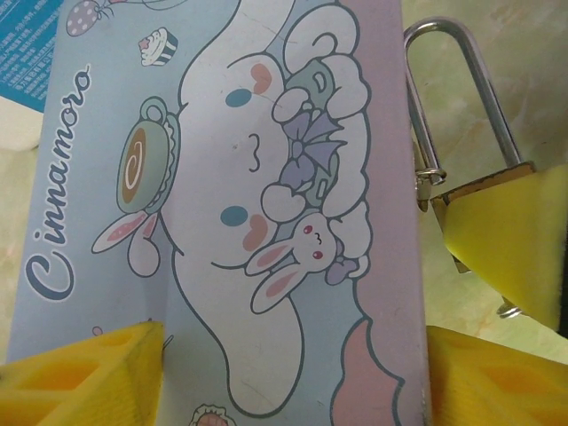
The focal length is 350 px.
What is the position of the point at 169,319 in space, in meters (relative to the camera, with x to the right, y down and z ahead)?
(-0.031, 0.029, 0.093)

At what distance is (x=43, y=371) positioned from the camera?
0.228 feet

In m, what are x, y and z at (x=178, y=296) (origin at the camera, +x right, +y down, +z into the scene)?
(-0.028, 0.023, 0.094)

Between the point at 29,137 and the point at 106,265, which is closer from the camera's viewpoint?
the point at 106,265

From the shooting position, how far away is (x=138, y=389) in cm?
7.9

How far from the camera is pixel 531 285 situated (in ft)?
0.244

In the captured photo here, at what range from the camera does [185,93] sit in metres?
0.106

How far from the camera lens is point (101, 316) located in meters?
0.103

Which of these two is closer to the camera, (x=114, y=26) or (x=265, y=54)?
(x=265, y=54)

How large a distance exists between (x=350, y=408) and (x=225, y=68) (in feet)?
0.308

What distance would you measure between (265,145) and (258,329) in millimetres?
47

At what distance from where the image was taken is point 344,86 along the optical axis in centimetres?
8.7

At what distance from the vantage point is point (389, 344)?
0.240ft

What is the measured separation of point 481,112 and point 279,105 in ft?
0.327

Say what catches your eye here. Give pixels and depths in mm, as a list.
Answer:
- shackle (462,88): 149 mm
- tin (266,178): 90 mm

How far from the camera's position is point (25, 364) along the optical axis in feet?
0.229

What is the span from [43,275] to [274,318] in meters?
0.084

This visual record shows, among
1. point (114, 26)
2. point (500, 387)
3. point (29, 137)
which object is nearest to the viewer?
point (500, 387)
